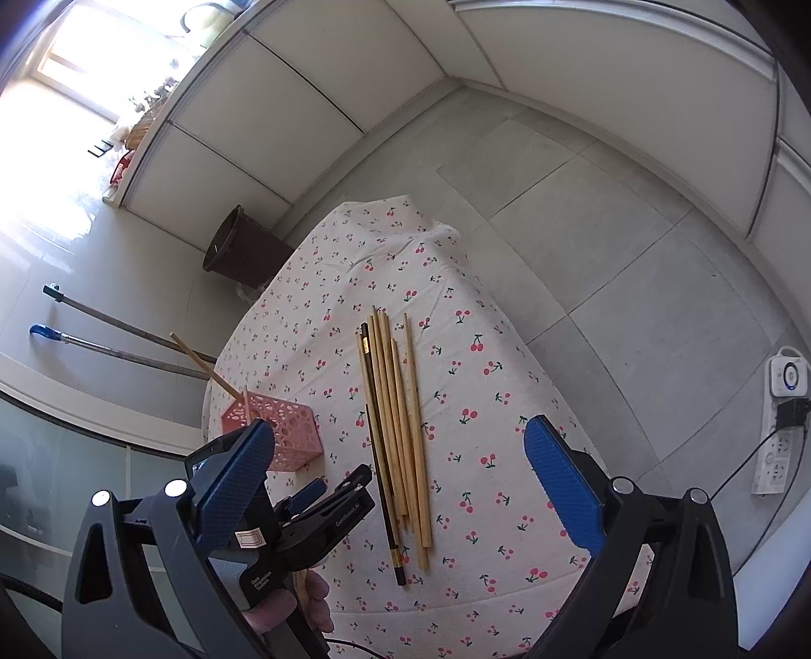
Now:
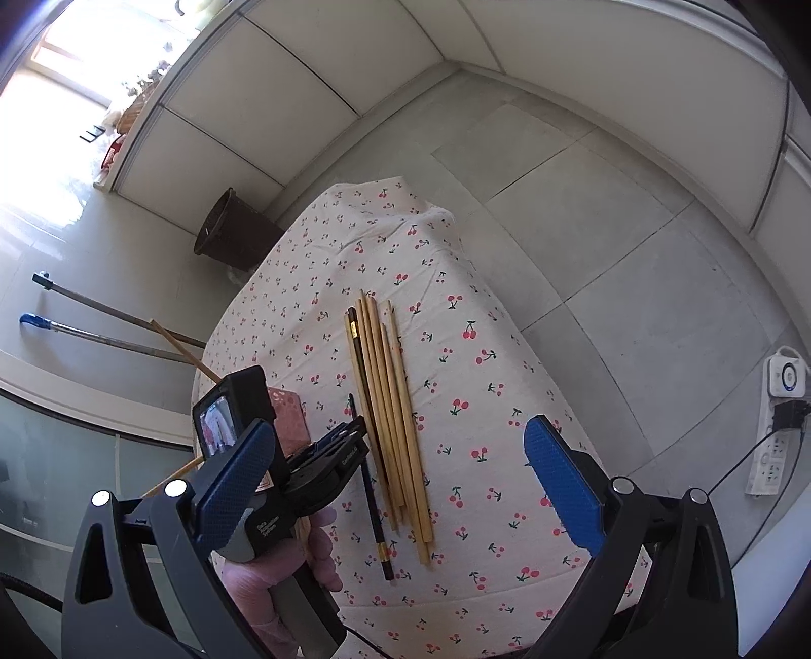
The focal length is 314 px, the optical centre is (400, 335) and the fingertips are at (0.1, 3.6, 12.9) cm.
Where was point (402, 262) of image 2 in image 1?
[411, 279]
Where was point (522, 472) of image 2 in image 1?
[529, 476]
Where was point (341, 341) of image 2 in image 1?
[353, 355]
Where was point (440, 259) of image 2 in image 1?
[448, 276]
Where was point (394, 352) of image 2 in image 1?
[405, 366]
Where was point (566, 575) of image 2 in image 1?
[573, 575]
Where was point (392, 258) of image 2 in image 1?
[401, 275]
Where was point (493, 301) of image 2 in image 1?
[499, 315]
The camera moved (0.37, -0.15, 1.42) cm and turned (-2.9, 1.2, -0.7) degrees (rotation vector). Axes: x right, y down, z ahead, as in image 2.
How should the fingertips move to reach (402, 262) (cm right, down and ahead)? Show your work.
Same point in image 1: (411, 279)
Lens distortion: small
With the camera's turn undone = (411, 279) rotated by (2.9, -1.2, 0.7) degrees = (405, 263)
Disparity in x = 405 - 402 = 3 px, too small to triangulate
Depth ~ 34.4 cm
Right of the camera = (x - centre x) * depth / focal length = (402 - 400) * 34.4 / 314 = 0.2 cm
Down from the camera = (y - centre y) * depth / focal length = (262 - 335) * 34.4 / 314 = -8.0 cm
From the fingertips = (right, down, depth) - fingertips = (0.2, -8.0, 34.4) - (0.1, 3.6, 12.9) = (0.1, -11.6, 21.5) cm
Would closing now pinch that exact spot? no
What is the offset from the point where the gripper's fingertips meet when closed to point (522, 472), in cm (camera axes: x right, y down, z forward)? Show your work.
Same point in image 1: (529, 476)
Lens distortion: too large to triangulate
Depth ~ 20.5 cm
Right of the camera ~ 9.2 cm
Down from the camera ~ 10.2 cm
From the fingertips = (right, down, depth) - fingertips = (9.2, 10.2, 20.5) - (0.1, 3.6, 12.9) = (9.1, 6.6, 7.6) cm
Would closing now pinch that exact spot? no
